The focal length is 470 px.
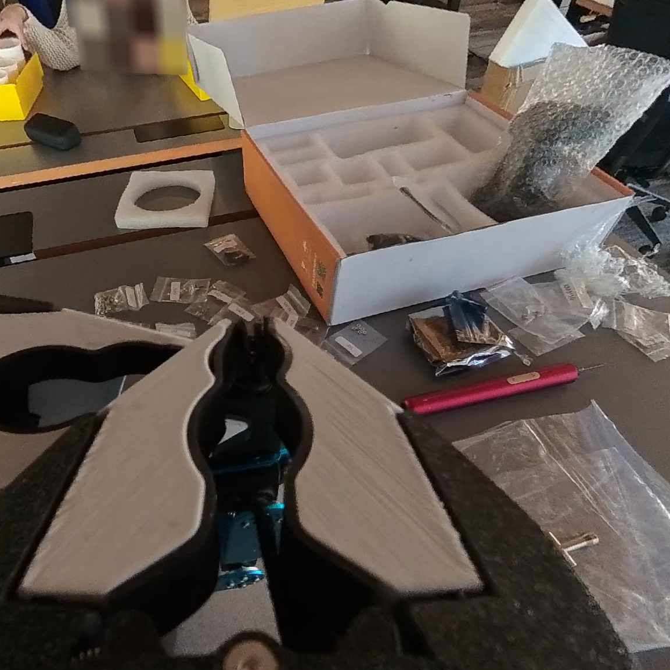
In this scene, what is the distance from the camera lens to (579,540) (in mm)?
364

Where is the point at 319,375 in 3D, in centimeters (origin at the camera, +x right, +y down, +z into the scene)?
(-0.5, 1.0, 10.6)

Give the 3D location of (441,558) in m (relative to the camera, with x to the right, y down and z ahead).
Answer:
(0.014, 0.033, 0.069)

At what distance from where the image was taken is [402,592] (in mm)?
63

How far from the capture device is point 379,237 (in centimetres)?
53.6

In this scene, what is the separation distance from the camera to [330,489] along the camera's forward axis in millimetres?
77

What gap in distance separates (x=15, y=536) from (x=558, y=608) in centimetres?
7.7

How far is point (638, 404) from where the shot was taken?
46.6cm

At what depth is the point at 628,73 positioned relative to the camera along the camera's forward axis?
1.777 feet

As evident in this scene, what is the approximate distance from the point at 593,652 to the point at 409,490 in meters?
0.030

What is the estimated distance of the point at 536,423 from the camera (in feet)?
1.440

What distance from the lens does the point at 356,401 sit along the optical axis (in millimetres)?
99

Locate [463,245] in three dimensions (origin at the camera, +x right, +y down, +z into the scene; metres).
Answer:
(0.114, -0.082, 0.488)

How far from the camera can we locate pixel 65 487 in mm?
70
